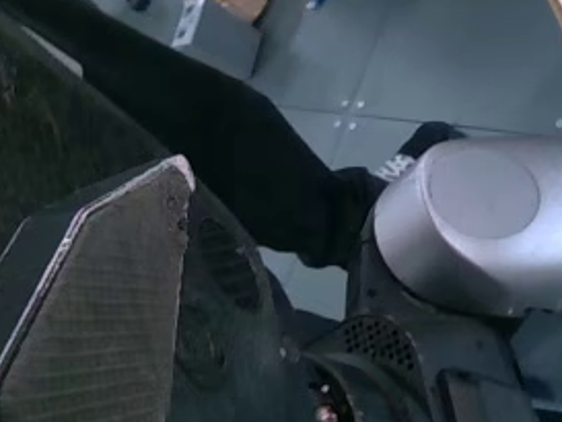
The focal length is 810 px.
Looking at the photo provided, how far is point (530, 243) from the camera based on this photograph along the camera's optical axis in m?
0.374

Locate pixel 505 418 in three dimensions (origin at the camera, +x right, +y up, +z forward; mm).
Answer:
(99, -91, 358)

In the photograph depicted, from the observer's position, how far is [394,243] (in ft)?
1.326

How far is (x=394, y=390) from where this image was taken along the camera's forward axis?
358mm

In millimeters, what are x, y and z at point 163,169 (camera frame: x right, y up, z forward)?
(-15, 6, 109)

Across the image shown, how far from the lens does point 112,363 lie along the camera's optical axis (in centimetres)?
8.6

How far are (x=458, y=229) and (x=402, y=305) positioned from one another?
0.049 metres

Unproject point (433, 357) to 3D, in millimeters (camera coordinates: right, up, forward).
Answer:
(69, -65, 367)

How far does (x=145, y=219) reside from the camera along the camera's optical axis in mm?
99

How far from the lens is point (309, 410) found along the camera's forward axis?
1.041 feet

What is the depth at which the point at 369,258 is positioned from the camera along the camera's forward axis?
430mm

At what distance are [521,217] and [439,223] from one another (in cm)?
4.0

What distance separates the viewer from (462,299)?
38.7 cm

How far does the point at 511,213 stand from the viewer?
0.380 m
